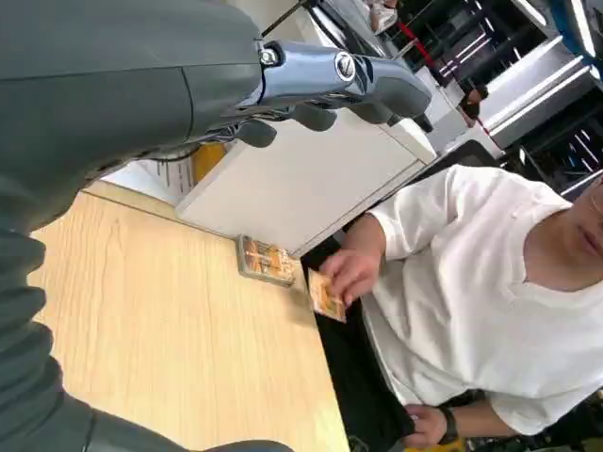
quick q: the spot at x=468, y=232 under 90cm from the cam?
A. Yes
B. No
A. Yes
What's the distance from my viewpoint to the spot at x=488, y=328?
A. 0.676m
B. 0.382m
A. 0.676m
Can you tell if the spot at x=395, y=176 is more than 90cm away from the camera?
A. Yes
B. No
B. No
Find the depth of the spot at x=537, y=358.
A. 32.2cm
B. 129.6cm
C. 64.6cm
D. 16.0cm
C. 64.6cm
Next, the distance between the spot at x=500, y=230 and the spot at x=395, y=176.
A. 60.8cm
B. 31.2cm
B. 31.2cm
